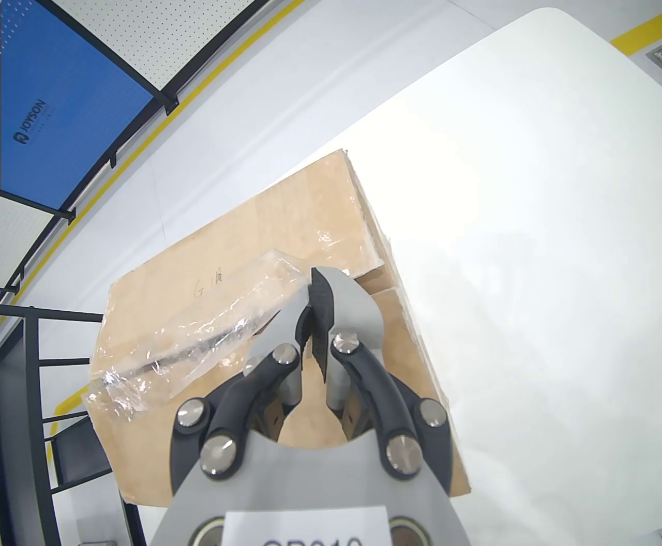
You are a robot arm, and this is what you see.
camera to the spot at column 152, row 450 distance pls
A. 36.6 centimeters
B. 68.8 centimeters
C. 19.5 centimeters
C
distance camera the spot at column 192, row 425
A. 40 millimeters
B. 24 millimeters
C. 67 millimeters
C
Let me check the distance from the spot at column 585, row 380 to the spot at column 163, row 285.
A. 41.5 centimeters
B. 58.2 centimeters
A
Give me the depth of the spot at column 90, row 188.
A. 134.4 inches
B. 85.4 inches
B
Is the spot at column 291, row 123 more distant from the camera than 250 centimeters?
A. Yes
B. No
B
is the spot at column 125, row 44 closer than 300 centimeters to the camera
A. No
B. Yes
B
